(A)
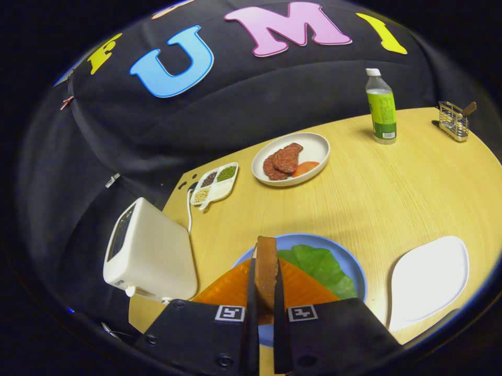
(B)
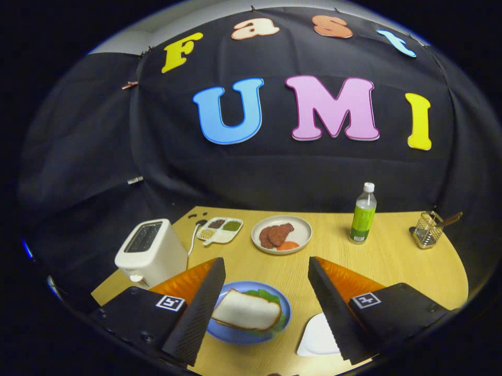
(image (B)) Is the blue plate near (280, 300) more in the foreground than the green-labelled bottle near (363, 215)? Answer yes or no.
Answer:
Yes
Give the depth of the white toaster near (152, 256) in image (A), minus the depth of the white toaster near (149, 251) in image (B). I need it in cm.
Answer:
-8.8 cm
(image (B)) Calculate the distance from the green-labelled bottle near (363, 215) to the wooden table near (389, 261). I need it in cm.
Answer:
18.2 cm
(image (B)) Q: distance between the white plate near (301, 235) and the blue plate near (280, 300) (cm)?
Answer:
28.3 cm
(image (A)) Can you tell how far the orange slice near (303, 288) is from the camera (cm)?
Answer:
8.8 cm
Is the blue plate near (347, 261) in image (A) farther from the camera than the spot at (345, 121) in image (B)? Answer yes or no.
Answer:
No
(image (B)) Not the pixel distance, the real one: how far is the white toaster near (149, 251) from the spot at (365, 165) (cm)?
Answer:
76.3 cm
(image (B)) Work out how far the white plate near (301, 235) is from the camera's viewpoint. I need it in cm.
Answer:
53.0 cm
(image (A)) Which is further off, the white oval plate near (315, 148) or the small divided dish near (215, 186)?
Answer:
The small divided dish
